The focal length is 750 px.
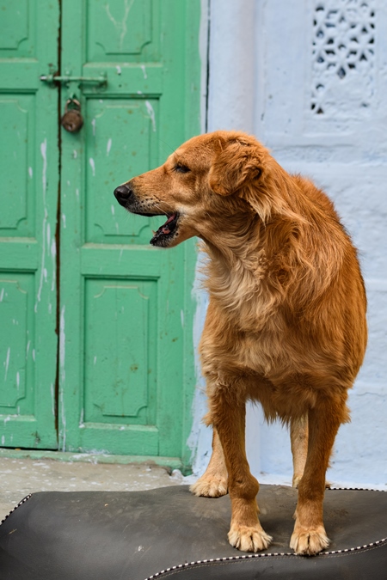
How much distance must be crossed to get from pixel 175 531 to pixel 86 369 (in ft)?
6.69

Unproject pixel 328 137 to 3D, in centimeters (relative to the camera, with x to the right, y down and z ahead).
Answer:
(74, -84, 409)

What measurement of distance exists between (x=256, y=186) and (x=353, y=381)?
2.42ft

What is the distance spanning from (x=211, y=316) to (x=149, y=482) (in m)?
1.88

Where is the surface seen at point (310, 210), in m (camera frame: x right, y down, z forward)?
(0.38, -0.26, 2.46)

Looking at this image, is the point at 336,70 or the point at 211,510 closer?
the point at 211,510

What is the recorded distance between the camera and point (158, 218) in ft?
14.1

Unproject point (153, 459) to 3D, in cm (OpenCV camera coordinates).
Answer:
(-24, 100, 443)

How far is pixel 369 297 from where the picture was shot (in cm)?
409

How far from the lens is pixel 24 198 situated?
4.50 meters

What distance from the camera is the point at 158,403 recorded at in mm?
4445

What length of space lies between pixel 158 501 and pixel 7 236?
7.29ft

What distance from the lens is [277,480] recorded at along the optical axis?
4156 millimetres

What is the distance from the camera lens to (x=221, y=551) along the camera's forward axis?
245 centimetres

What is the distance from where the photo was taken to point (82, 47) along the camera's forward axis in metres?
4.38

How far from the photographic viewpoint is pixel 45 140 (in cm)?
445

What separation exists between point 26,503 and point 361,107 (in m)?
2.69

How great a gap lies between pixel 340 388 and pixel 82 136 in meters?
2.60

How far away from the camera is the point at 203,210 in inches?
95.0

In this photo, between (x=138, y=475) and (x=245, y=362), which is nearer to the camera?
(x=245, y=362)
